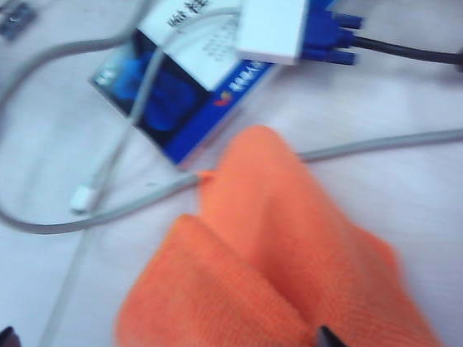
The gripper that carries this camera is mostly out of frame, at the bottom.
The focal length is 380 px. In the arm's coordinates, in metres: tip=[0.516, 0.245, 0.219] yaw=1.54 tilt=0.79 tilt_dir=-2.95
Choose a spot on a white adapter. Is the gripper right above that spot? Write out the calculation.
White adapter: at (271, 24)
Where the gripper would land: (244, 292)
Offset right in the image ≈ 0.023 m
Offset up in the image ≈ 0.170 m
Image right, in the arm's axes = (cos(yaw), sin(yaw)) = (cos(1.54), sin(1.54)) = (0.031, 1.000)
Image up, in the arm's axes = (-sin(yaw), cos(yaw)) = (-1.000, 0.031)
Move = offset right × image right + offset up × image up = 0.023 × (0.031, 1.000) + 0.170 × (-1.000, 0.031) = (-0.169, 0.028) m
New position = tip + move = (0.516, 0.245) + (-0.169, 0.028) = (0.347, 0.273) m
Length of the move = √((-0.169)² + 0.028²) = 0.171 m
Lined up (within 0.02 m)? 0.171 ≥ 0.02, so no
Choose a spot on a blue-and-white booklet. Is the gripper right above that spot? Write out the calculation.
Blue-and-white booklet: at (180, 86)
Where the gripper would land: (244, 292)
Offset right in the image ≈ -0.040 m
Offset up in the image ≈ 0.140 m
Image right, in the arm's axes = (cos(yaw), sin(yaw)) = (cos(1.54), sin(1.54)) = (0.031, 1.000)
Image up, in the arm's axes = (-sin(yaw), cos(yaw)) = (-1.000, 0.031)
Move = offset right × image right + offset up × image up = -0.040 × (0.031, 1.000) + 0.140 × (-1.000, 0.031) = (-0.141, -0.036) m
New position = tip + move = (0.516, 0.245) + (-0.141, -0.036) = (0.375, 0.209) m
Length of the move = √((-0.141)² + (-0.036)²) = 0.146 m
Lined up (within 0.02 m)? 0.146 ≥ 0.02, so no
